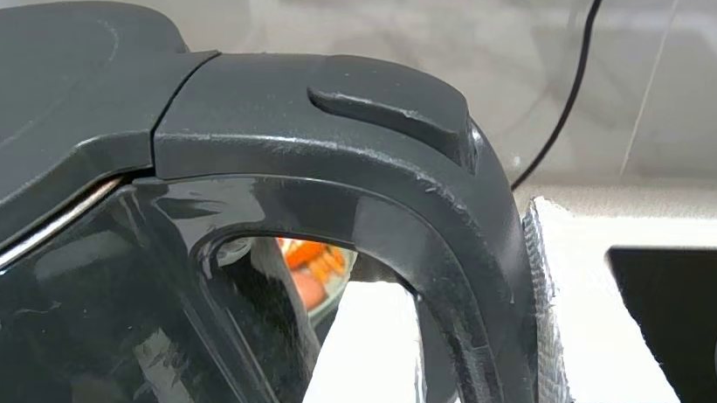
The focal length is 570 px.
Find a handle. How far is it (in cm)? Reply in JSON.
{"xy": [327, 149], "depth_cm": 8.1}
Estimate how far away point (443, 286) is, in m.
0.093
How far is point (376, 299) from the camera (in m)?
0.096
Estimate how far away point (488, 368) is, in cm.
10.2
